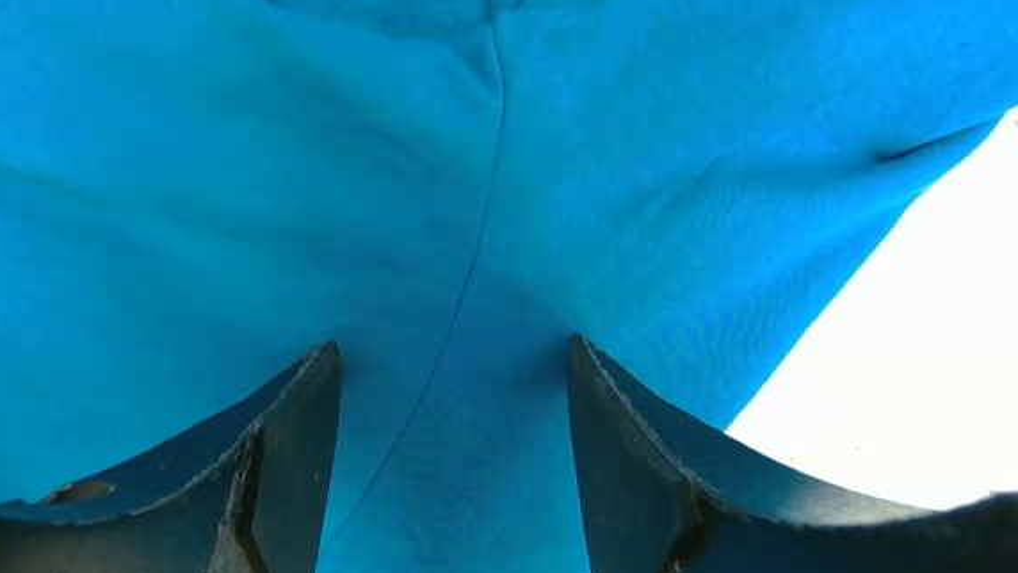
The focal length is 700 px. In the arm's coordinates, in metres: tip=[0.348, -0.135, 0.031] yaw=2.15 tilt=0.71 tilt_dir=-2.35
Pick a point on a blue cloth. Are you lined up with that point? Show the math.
Blue cloth: at (445, 109)
Spot straight below the gripper: (457, 350)
Gap right in the picture ≈ -0.002 m
Gap up in the picture ≈ 0.052 m
Picture right, in the arm's axes = (cos(yaw), sin(yaw)) = (cos(2.15), sin(2.15)) = (-0.547, 0.837)
Picture up, in the arm's axes = (-sin(yaw), cos(yaw)) = (-0.837, -0.547)
Move = gap right * picture right + gap up * picture up = -0.002 * (-0.547, 0.837) + 0.052 * (-0.837, -0.547) = (-0.042, -0.030) m
Goal = tip + move = (0.348, -0.135) + (-0.042, -0.030) = (0.306, -0.165) m
Length of the move = sqrt((-0.042)^2 + (-0.030)^2) = 0.052 m
Lined up (within 0.02 m)? 0.052 >= 0.02, so no
